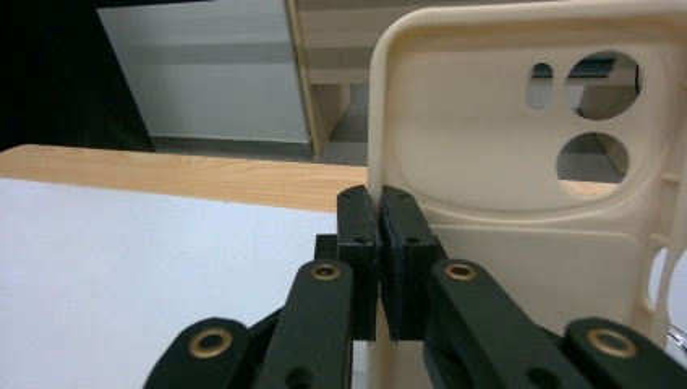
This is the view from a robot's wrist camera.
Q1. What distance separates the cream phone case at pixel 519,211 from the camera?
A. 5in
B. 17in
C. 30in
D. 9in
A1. A

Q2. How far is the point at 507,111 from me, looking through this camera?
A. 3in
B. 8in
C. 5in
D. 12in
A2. C

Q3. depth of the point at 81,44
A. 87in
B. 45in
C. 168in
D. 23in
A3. B

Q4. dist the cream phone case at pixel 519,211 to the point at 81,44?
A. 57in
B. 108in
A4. A

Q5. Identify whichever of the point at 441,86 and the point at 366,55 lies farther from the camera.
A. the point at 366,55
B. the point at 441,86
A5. A

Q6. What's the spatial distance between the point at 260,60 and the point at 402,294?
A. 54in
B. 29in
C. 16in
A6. A

